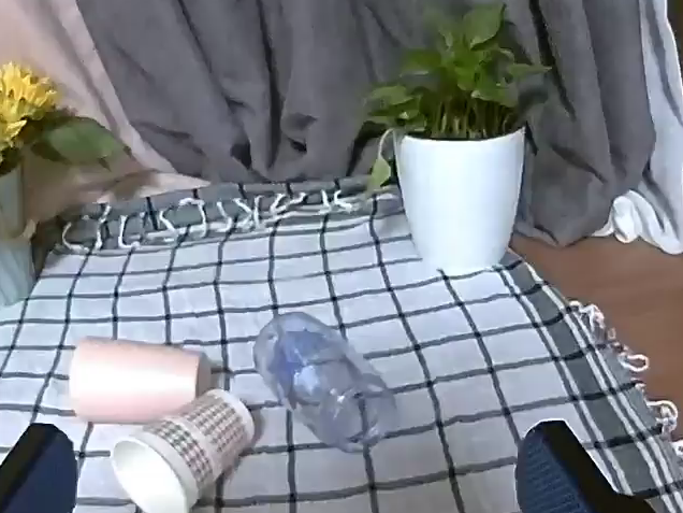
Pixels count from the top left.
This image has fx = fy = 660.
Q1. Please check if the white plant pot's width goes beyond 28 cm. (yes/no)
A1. No

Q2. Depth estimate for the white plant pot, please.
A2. 64.2 cm, roughly.

